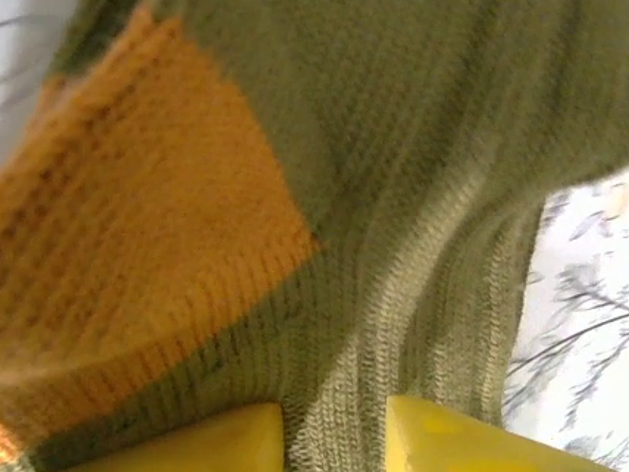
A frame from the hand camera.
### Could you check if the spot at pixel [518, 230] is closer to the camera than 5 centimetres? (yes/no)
No.

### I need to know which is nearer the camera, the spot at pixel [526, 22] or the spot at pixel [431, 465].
The spot at pixel [431, 465].

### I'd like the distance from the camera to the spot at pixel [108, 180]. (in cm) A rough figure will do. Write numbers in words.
Seven centimetres.

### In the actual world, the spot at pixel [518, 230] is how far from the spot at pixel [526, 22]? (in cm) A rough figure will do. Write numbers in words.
Four centimetres.

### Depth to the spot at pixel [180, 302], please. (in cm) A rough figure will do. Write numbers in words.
Eight centimetres.

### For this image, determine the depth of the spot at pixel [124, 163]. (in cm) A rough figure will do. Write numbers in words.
Seven centimetres.

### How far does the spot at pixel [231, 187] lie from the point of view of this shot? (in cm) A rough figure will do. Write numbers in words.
Eight centimetres.

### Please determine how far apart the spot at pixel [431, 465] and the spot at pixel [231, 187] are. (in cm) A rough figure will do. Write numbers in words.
Four centimetres.

